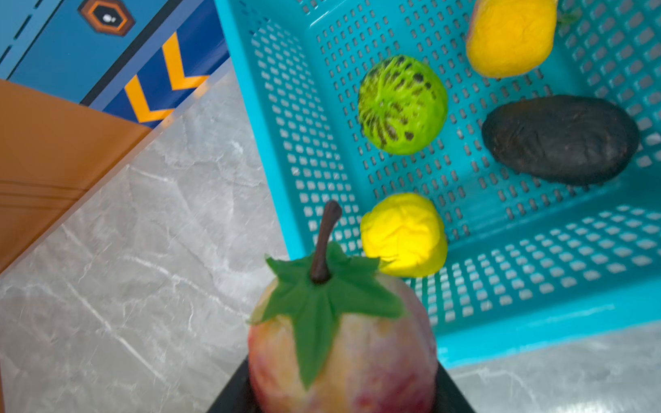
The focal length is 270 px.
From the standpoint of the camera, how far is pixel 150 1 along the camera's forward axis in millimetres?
306

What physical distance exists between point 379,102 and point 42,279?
0.71m

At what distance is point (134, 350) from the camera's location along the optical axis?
1.386ft

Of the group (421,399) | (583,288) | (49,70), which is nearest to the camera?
(421,399)

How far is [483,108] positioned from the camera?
23.4 cm

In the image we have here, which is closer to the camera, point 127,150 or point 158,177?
point 158,177

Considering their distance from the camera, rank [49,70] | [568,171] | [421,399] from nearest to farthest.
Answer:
[421,399]
[568,171]
[49,70]

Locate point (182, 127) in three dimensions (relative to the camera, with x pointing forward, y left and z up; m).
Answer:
(0.406, 0.214, 0.107)

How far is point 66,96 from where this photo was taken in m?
0.36

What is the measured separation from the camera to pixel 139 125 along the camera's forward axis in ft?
1.48

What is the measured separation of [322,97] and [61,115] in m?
0.37

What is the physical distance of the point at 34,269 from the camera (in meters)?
0.56

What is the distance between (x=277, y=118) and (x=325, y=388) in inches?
7.61

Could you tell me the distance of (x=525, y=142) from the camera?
0.18m

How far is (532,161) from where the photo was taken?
18.3cm

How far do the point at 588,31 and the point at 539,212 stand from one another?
123 millimetres

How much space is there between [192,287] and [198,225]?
0.256 ft

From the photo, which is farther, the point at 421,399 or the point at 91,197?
the point at 91,197

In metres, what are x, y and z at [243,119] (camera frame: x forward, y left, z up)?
(0.357, 0.111, 0.106)

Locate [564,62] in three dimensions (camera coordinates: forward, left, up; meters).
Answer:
(0.208, -0.187, 0.108)

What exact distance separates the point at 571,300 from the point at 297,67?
0.28 meters

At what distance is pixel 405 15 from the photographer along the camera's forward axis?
26.8cm
